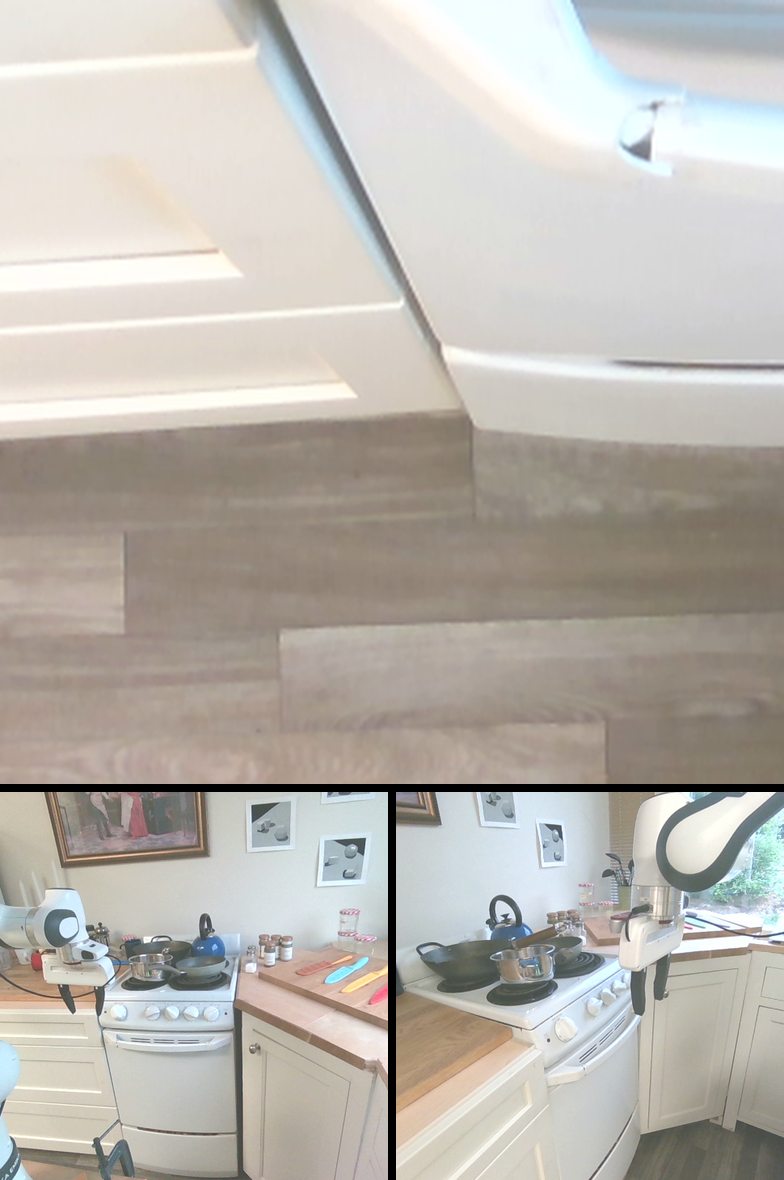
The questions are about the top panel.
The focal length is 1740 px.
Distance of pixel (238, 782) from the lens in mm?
1151

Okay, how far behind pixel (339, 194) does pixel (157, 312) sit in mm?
179

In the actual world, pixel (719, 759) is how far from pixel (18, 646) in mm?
469

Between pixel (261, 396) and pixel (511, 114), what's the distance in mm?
668

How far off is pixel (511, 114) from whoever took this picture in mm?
359

